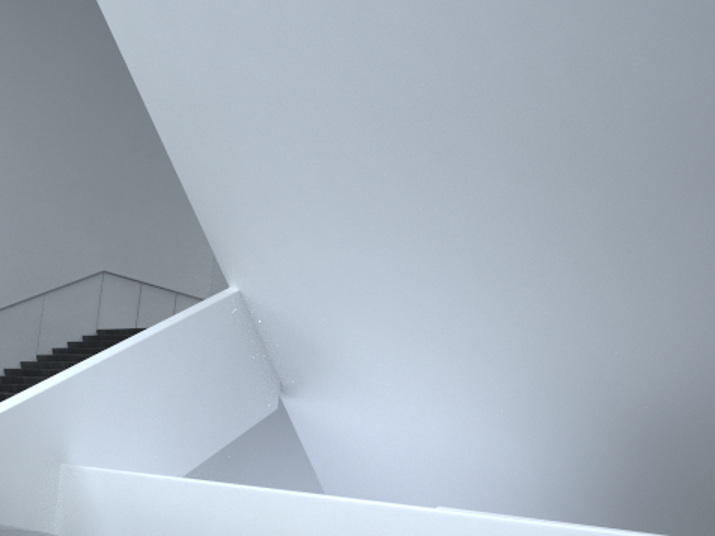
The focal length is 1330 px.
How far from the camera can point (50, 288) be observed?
23.4 metres

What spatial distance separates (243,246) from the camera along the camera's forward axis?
17200mm

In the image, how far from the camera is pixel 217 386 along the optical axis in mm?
17815

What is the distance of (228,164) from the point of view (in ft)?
52.0

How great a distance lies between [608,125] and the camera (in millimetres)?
10617

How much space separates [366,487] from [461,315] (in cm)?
651

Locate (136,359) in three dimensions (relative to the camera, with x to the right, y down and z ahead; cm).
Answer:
(-266, 109, 1587)

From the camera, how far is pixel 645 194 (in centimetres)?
1090

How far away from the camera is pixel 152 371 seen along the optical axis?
53.2 feet

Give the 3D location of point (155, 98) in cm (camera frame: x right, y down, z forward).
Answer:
(-243, -204, 1599)

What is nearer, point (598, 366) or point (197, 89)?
point (598, 366)

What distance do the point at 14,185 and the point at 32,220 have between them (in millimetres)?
729

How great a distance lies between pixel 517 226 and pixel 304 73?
2.60 metres

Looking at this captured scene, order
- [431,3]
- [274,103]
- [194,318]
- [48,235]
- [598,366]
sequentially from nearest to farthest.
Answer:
[431,3]
[598,366]
[274,103]
[194,318]
[48,235]

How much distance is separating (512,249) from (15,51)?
12779 mm

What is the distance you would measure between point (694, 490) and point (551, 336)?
2066 mm

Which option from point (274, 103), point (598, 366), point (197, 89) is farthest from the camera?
point (197, 89)

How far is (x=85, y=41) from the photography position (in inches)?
952

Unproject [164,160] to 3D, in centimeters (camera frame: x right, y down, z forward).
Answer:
(-380, -213, 2619)

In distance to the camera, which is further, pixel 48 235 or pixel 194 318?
pixel 48 235

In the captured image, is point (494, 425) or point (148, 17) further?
point (494, 425)

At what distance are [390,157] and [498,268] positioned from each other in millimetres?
1508

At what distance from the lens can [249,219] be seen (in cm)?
1648
